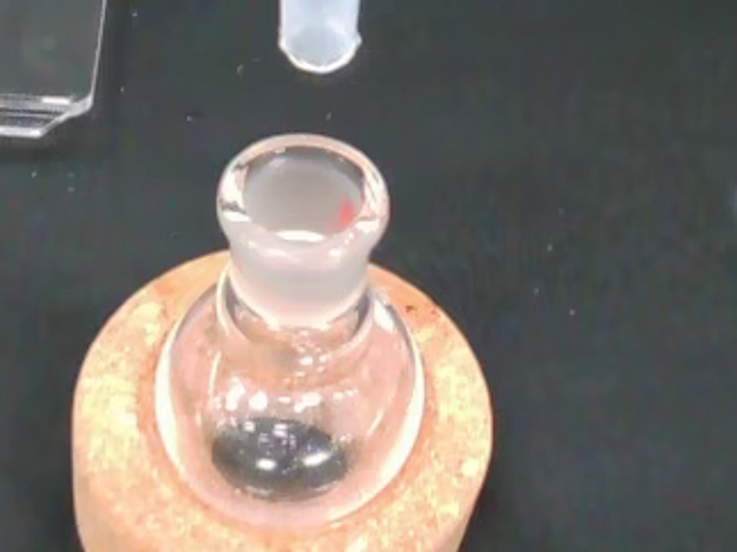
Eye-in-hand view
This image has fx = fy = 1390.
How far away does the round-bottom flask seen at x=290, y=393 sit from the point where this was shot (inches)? 9.5
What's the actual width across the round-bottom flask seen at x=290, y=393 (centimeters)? 4.3
